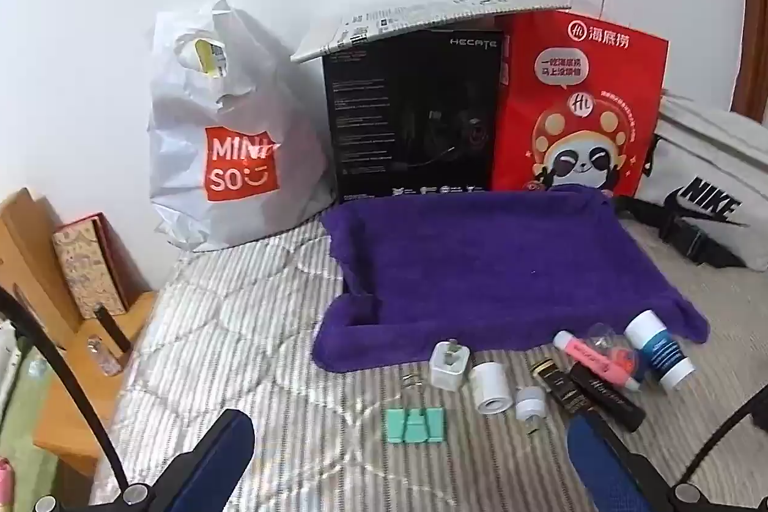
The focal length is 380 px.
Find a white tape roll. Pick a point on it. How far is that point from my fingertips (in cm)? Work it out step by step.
Where the fingertips would meet: pixel (411, 402), depth ~ 13.1 cm
White tape roll: pixel (490, 387), depth ~ 27.1 cm
Ahead = object depth - fingertip depth = 27.1 - 13.1 = 14.0 cm
Right of the fingertips ~ 5.9 cm
Down from the fingertips ~ 2.7 cm
Straight-line distance = sqrt(ahead**2 + right**2 + down**2) = sqrt(14.0**2 + 5.9**2 + 2.7**2) = 15.4 cm
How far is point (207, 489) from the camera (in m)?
0.074
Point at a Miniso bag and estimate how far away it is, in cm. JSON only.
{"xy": [239, 166], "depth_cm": 35.2}
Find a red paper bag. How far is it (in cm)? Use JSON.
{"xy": [582, 81], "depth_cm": 37.0}
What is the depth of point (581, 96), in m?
0.385
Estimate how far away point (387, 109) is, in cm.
40.3
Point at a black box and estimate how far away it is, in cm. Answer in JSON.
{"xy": [412, 100], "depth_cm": 39.7}
